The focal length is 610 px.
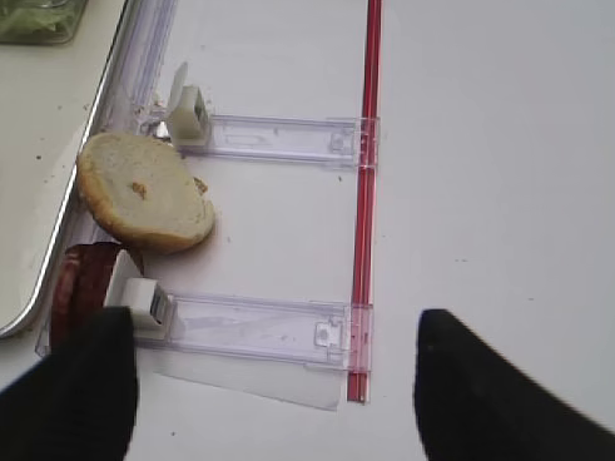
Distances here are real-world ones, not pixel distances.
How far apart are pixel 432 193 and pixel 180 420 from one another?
0.672 feet

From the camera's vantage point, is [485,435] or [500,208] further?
[500,208]

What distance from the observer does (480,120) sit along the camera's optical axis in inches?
16.61

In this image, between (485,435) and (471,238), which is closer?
(485,435)

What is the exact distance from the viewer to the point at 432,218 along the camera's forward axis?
1.280 feet

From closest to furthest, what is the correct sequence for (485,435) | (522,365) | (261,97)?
1. (485,435)
2. (522,365)
3. (261,97)

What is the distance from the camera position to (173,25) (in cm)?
46.4

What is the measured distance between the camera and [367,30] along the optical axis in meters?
0.459

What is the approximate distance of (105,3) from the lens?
1.553 feet

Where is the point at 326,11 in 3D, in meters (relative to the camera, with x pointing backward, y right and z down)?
(-0.468, 0.015, -0.170)

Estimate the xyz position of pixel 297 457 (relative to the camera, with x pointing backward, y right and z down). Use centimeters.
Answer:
(-33.0, -0.6, 11.8)

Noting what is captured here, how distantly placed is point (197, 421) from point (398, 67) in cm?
27.7

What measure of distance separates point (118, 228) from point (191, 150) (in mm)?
99

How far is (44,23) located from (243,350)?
28.1 centimetres

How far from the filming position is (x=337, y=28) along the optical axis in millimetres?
460

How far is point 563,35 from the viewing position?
1.486 ft

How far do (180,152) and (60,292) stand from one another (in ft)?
0.456

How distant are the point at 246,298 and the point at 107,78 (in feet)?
0.633

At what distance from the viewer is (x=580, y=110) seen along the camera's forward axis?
0.424m

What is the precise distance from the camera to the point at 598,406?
34.2 cm

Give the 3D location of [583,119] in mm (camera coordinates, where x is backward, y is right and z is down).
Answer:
(-421, 185, -75)

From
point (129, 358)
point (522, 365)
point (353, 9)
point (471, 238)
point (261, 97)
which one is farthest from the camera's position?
point (353, 9)

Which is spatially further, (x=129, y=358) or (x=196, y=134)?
(x=196, y=134)
